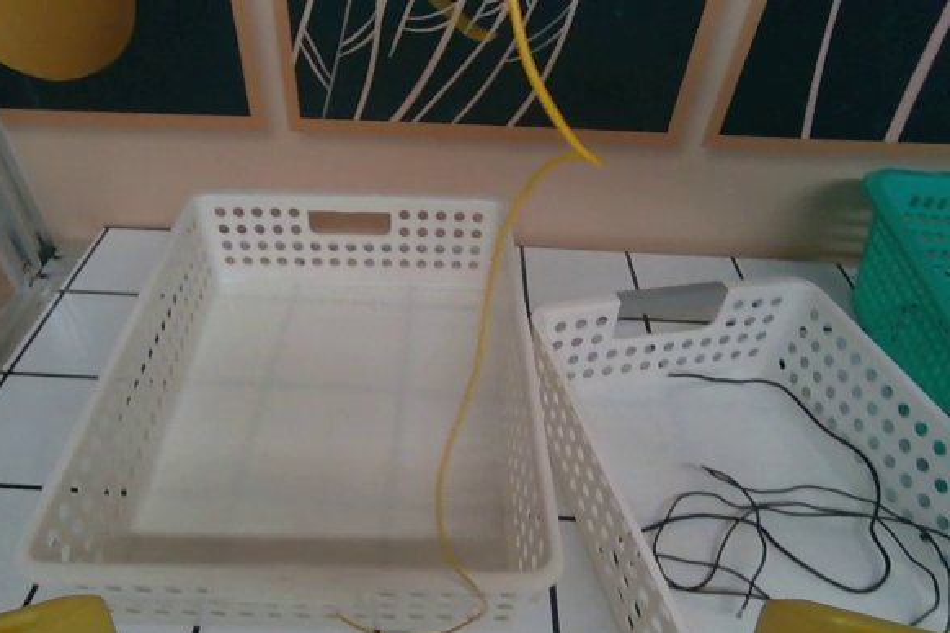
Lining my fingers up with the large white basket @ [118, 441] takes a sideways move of 18.5 cm to the left.
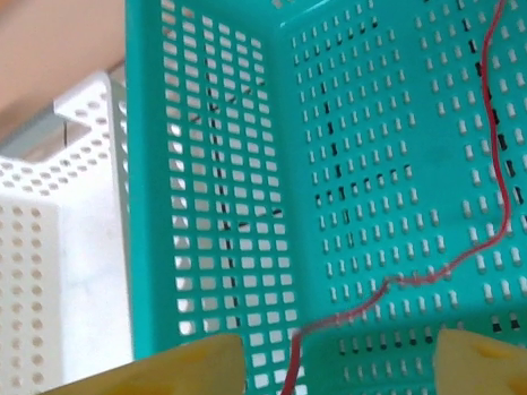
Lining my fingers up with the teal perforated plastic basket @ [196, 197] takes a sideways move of 7.5 cm to the left.
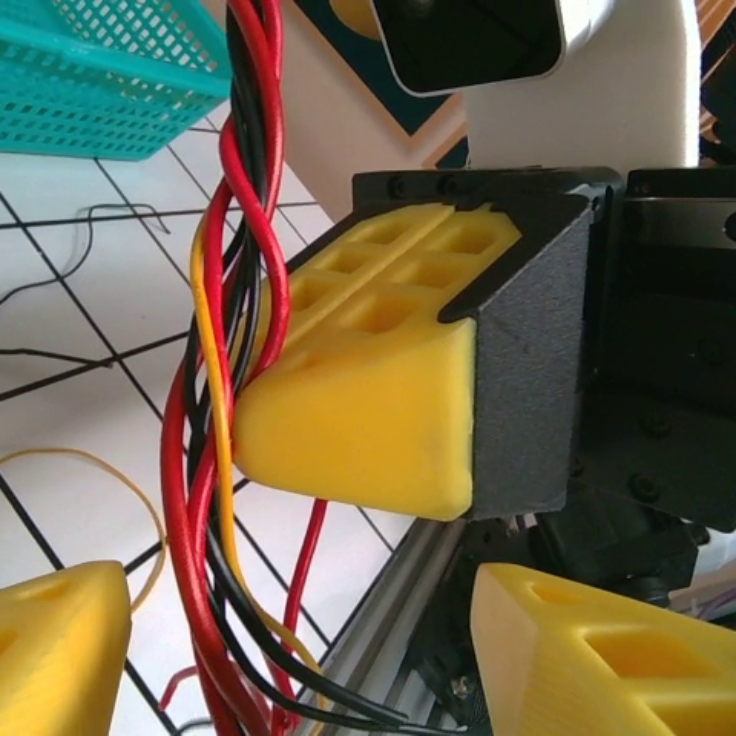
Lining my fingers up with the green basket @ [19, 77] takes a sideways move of 14.6 cm to the left.
